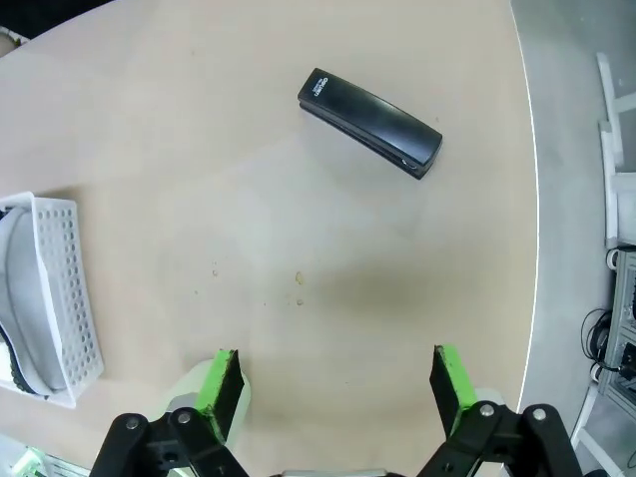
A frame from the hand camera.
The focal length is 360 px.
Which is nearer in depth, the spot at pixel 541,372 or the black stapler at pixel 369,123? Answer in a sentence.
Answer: Between the spot at pixel 541,372 and the black stapler at pixel 369,123, the lens is nearest to the black stapler at pixel 369,123.
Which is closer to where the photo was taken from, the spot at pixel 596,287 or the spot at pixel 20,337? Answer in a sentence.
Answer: Of the spot at pixel 596,287 and the spot at pixel 20,337, the one in front from the camera's view is the spot at pixel 20,337.
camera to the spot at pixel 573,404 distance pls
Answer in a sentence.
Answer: The spot at pixel 573,404 has a depth from the camera of 1182 millimeters.
